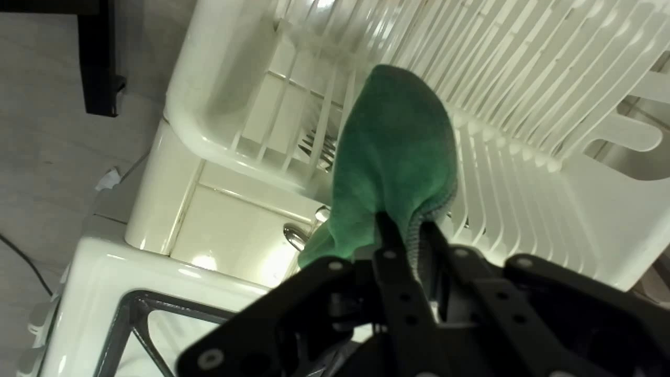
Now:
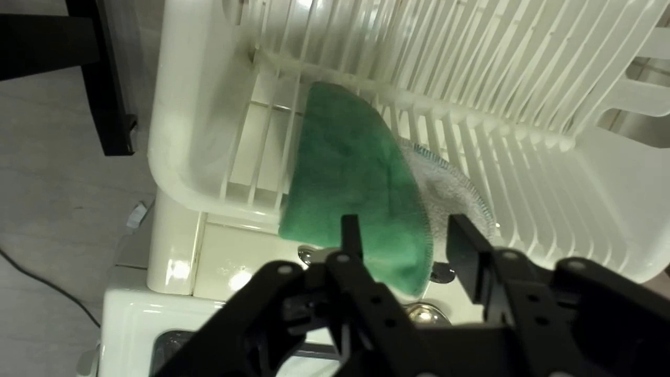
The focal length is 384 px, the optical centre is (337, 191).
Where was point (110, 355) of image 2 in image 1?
[71, 305]
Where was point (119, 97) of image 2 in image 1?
[112, 56]
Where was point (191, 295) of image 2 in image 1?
[168, 256]
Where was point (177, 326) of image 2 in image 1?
[147, 286]
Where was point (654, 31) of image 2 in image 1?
[647, 74]
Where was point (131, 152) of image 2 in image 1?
[114, 114]
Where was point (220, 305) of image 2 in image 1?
[195, 270]
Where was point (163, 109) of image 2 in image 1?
[192, 50]
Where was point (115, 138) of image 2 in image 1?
[101, 97]
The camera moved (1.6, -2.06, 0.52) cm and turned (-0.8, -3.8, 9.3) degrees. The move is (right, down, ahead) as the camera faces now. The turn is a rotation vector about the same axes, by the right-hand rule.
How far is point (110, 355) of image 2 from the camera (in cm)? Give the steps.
Same point in image 1: (71, 305)
Lens distortion: small
Without the rotation = (71, 305) rotated by (0.8, 3.8, -9.3) degrees = (128, 332)
Shift in y = 332 - 355 = -23 px
Pixels from centre = 332 - 191 = 141 px
Depth = (focal length * move down - pixels from centre * move ahead) / shift = (384 * (-2.06) - 141 * 0.52) / (-23) = (-791.04 - 73.32) / (-23) = -864.36 / (-23) = 37.6 cm
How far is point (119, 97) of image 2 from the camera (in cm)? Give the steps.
Same point in image 1: (112, 56)
Lens distortion: small
Without the rotation = (112, 56) rotated by (0.8, 3.8, -9.3) degrees = (126, 90)
Shift in x = 126 - 119 = 7 px, too small to triangulate
Estimated depth ≈ 103.2 cm
